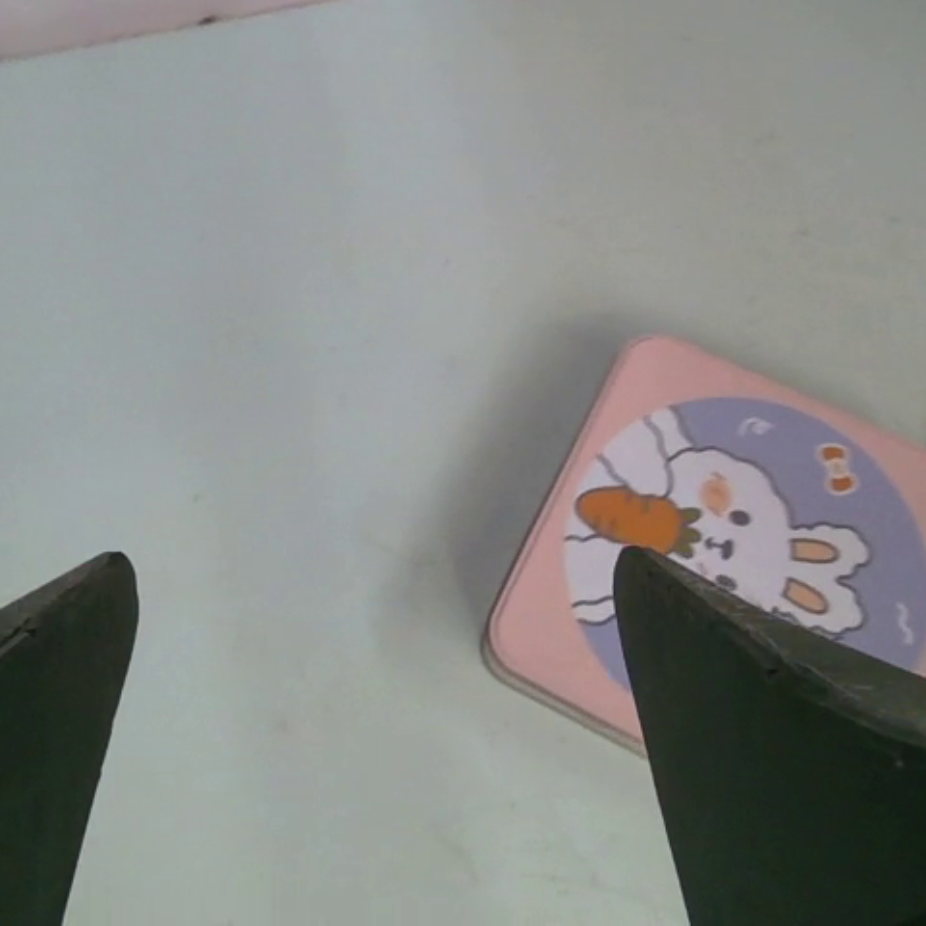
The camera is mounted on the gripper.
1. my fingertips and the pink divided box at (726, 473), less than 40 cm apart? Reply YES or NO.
YES
